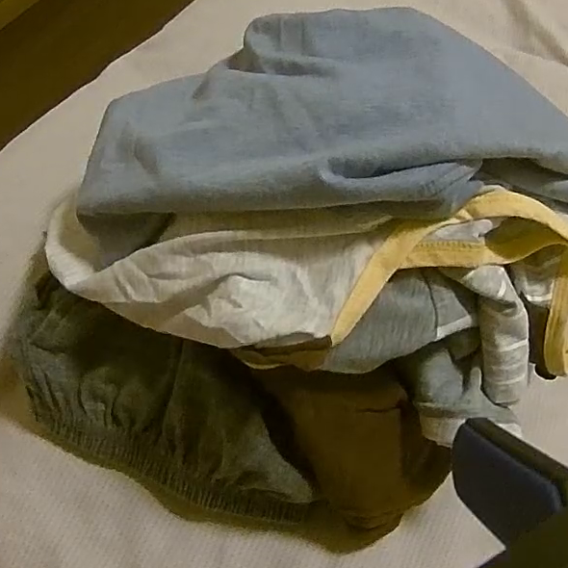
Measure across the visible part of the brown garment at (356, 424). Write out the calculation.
Real size ≈ 5.6 cm
Edge pixels: (304, 461), (405, 390)
Apparent size = √((405 - 304)² + (461 - 390)²) = 123 px
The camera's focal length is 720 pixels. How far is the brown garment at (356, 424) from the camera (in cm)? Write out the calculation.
Depth = focal length × real size / apparent size = 720 × 5.6 / 123 = 32.8 cm
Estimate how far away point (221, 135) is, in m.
0.312
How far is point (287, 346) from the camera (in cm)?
28.8
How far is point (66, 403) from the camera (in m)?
0.352
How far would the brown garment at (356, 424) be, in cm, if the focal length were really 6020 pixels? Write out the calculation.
Depth = focal length × real size / apparent size = 6020 × 5.6 / 123 = 274.1 cm
